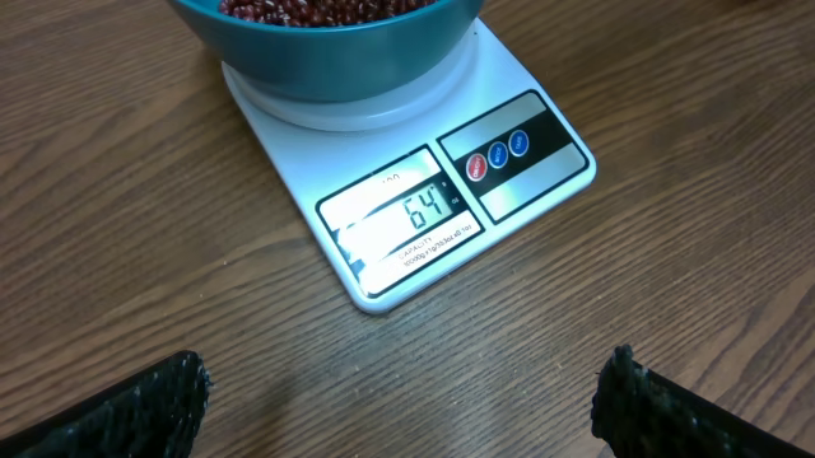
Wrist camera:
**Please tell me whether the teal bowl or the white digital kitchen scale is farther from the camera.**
The white digital kitchen scale is the more distant one.

